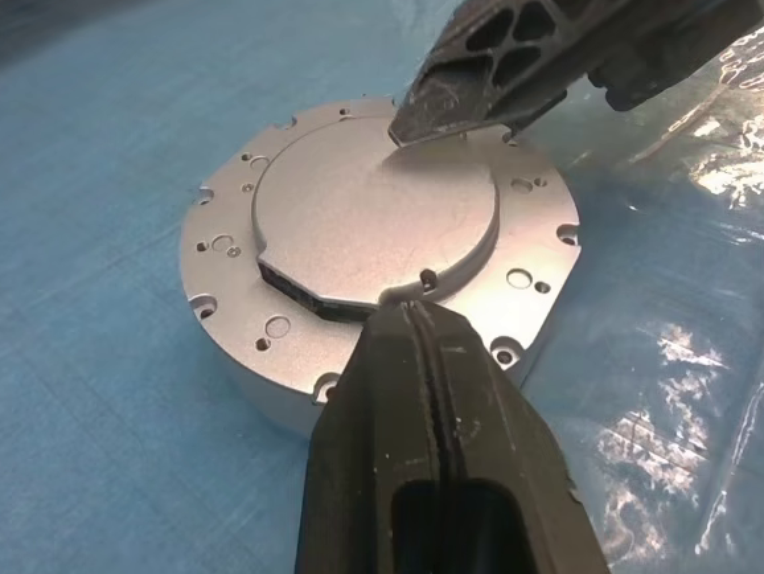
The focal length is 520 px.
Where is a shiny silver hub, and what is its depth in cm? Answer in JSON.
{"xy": [325, 222], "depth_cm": 12.0}
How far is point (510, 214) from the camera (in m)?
0.12
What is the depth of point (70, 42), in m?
0.37
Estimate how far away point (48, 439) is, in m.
0.14
